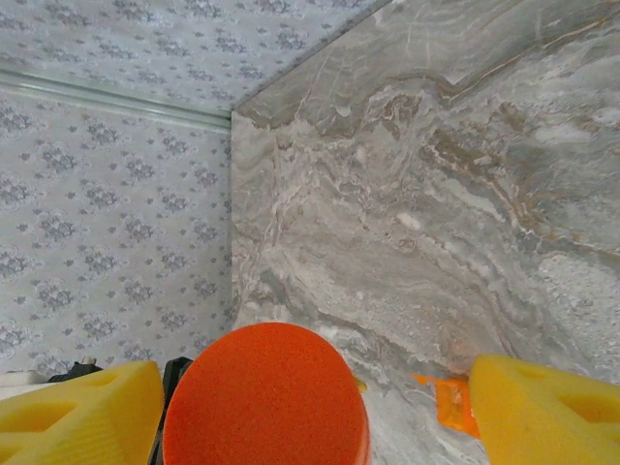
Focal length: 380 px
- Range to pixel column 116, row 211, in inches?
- I'd say 27.1 inches.
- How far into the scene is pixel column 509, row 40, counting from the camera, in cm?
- That's 32.0 centimetres.
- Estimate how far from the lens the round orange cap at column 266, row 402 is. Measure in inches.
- Looks like 3.6 inches.
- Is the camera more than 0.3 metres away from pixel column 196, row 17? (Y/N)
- Y
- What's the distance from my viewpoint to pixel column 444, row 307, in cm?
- Approximately 36.7 centimetres.
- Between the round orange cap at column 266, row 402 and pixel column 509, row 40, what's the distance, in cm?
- 35.6 centimetres or so.
